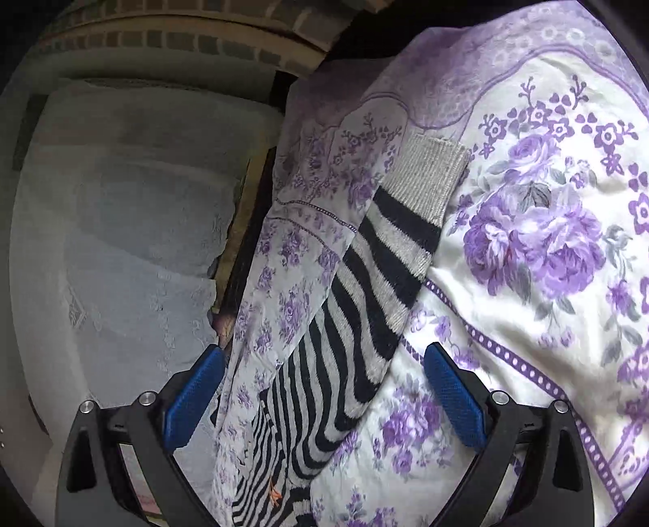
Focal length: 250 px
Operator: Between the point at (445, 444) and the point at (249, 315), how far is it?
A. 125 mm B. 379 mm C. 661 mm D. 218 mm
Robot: B
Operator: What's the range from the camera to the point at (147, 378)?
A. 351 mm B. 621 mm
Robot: B
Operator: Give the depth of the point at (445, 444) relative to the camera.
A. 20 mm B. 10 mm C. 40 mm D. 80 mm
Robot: D
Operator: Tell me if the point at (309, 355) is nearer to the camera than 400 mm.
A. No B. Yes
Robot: B
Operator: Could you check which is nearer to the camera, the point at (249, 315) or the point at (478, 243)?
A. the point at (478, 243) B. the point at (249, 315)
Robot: A
